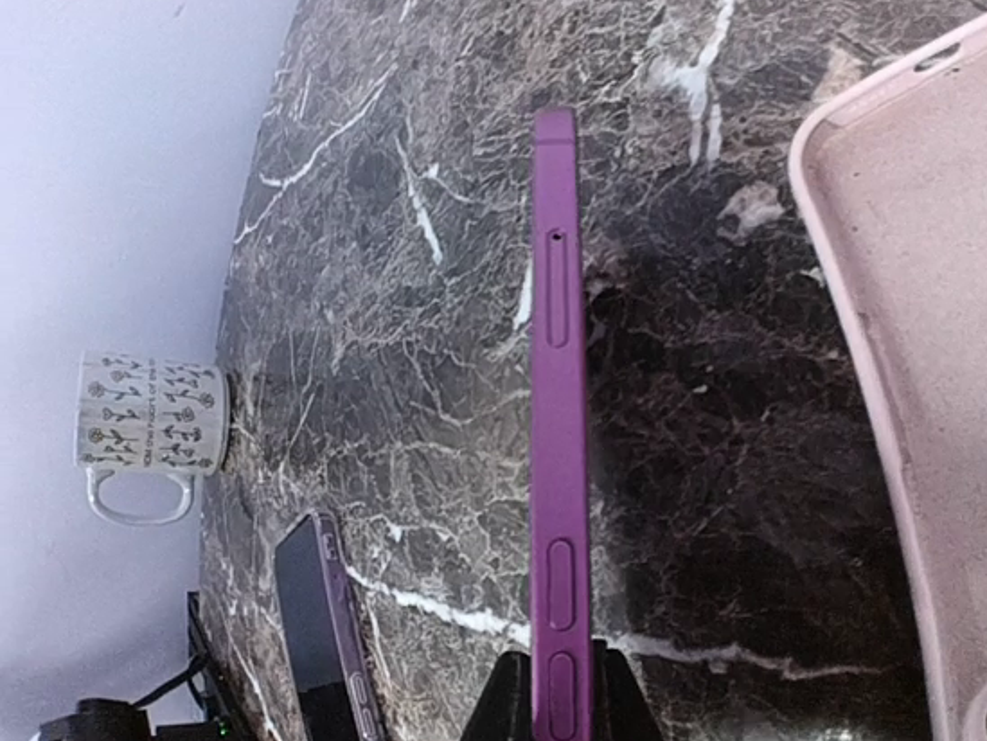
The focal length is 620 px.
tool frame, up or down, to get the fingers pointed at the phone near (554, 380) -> The gripper should go up.
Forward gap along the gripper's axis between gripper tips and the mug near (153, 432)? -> About 9.8 in along the axis.
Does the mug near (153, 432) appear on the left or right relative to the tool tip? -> Left, I think.
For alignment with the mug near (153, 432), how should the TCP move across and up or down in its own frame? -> Go 11.3 in to the left and 4.6 in down.
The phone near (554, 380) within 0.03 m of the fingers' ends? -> no
